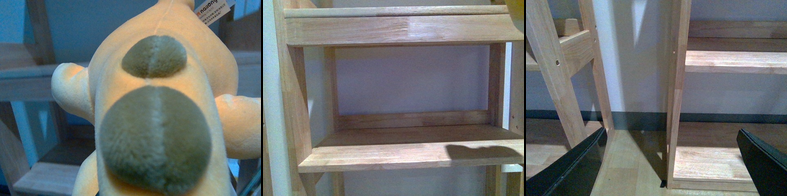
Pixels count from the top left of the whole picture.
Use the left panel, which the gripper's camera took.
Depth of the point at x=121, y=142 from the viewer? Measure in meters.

Approximately 0.056 m.

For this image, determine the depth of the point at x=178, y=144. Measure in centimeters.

5.5 cm, roughly.

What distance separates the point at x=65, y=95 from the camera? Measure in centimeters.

12.2 cm or so.

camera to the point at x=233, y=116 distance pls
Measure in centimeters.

9.4 cm or so.

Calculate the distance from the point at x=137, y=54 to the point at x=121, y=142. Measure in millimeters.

Looks like 34 mm.

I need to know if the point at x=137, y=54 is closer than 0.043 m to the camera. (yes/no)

No.

